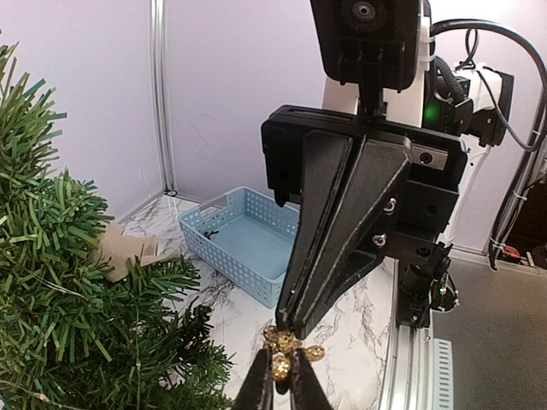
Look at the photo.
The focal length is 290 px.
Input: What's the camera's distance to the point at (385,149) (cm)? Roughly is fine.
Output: The point at (385,149) sits about 11 centimeters away.
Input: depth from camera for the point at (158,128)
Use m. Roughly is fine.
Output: Looks like 0.81 meters.
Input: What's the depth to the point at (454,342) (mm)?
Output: About 433 millimeters.
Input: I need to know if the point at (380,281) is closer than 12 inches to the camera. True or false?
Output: false
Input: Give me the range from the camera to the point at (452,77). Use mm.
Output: Looks like 187 millimeters.
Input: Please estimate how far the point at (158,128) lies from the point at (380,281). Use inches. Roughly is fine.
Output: It's about 30 inches.
